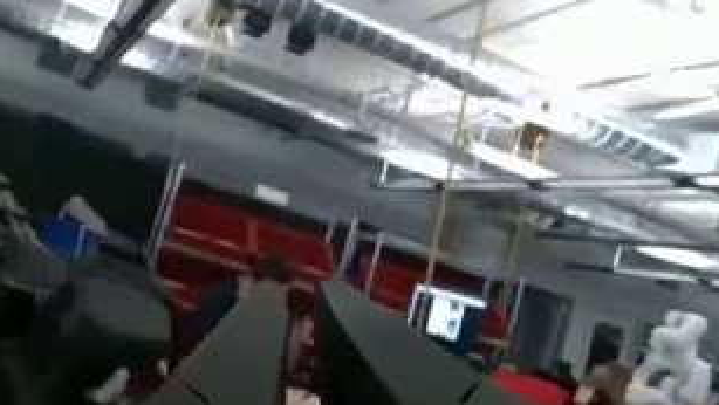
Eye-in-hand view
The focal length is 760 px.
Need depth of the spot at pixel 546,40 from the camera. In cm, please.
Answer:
It's roughly 450.2cm from the lens.
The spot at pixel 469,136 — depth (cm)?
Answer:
Roughly 514.4cm.
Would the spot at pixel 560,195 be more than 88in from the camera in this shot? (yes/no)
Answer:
Yes
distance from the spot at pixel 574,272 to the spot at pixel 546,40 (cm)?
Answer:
160.5cm
